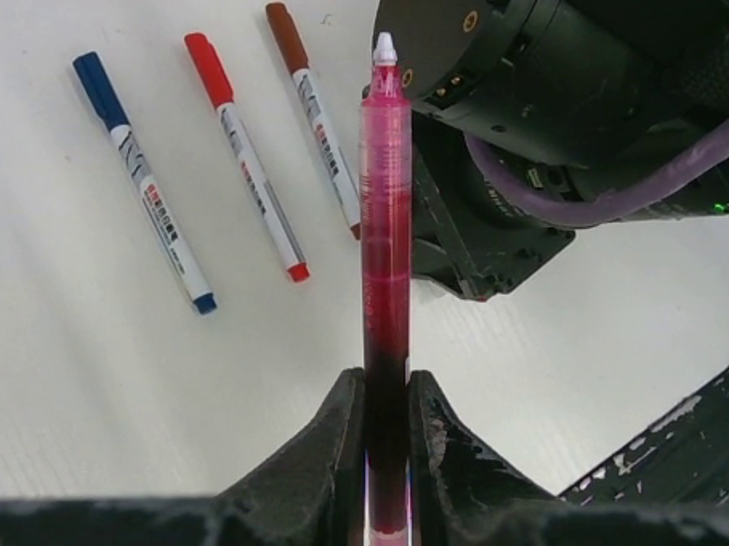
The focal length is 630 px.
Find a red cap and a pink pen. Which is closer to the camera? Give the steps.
Red cap: pixel (201, 48), depth ~ 32.1 cm
Pink pen: pixel (385, 143), depth ~ 11.0 cm
Compare the depths: 11.0 < 32.1
Closer to the camera: pink pen
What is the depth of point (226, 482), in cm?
28.8
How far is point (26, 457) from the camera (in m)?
0.261
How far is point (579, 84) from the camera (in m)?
0.131
